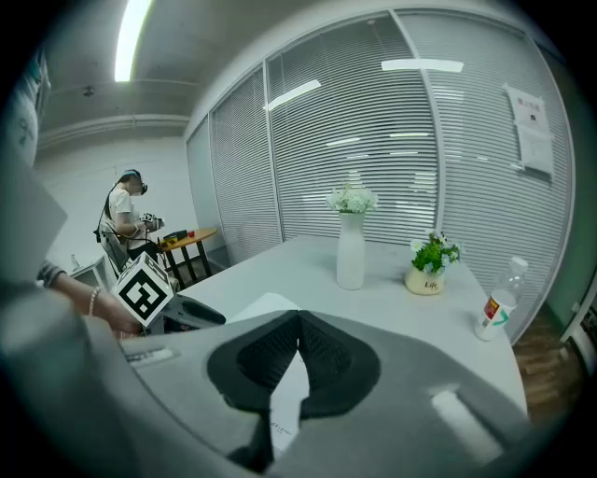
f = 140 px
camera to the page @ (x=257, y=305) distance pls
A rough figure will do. 15 inches
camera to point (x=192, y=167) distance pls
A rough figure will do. 80 inches
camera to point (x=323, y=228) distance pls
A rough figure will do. 40 inches
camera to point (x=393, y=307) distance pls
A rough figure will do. 12 inches
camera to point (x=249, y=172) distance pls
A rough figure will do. 49 inches
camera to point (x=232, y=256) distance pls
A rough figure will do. 76 inches
